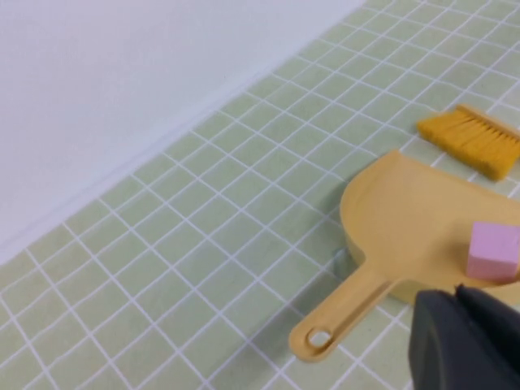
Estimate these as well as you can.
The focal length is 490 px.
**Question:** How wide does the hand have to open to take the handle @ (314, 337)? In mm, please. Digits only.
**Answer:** 31

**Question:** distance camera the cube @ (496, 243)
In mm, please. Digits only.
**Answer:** 420

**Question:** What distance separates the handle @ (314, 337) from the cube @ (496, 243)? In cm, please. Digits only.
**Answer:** 17.6

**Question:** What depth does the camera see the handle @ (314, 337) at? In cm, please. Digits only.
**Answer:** 38.5

